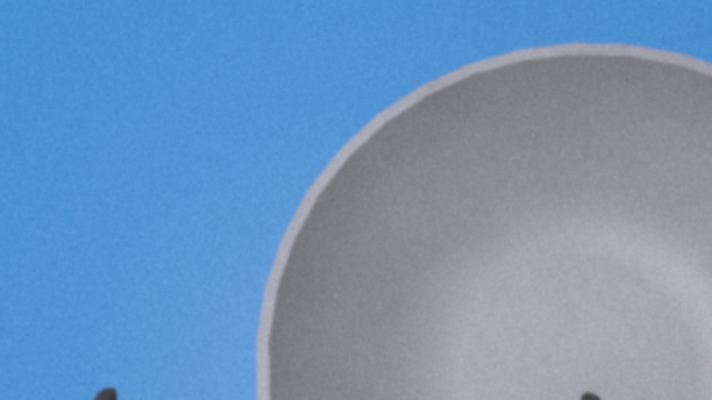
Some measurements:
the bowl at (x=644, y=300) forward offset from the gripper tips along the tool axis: 5.8 cm
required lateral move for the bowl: right
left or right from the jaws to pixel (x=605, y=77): right
